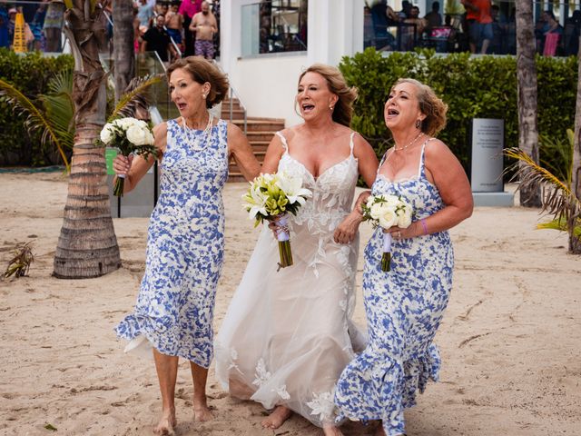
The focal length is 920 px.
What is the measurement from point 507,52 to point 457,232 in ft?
28.1

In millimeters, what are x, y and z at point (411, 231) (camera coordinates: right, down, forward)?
(603, 65, 4555)

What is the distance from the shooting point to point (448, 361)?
257 inches

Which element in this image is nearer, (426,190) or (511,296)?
(426,190)

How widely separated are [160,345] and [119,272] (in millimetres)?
4882

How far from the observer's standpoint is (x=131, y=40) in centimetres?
1536

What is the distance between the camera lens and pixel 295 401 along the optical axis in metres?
5.03

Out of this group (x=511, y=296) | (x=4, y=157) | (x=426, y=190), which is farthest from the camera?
(x=4, y=157)

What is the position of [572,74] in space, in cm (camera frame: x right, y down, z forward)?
(603, -308, 1961)

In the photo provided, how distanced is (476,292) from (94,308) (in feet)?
11.9

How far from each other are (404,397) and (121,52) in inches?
458

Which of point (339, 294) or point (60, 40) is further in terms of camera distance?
point (60, 40)

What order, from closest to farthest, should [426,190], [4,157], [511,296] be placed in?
1. [426,190]
2. [511,296]
3. [4,157]

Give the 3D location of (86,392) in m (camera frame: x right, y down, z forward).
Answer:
(-1.28, 1.10, 5.75)

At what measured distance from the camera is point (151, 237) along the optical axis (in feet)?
16.6

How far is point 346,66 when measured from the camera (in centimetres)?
1780

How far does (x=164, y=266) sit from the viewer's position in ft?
16.2

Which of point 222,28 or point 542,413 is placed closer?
point 542,413

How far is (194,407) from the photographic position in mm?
5227

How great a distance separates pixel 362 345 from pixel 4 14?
62.3 feet

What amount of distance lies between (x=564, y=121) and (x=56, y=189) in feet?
35.2

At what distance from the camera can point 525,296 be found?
28.5 feet

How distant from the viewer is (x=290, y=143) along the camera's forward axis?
5164mm
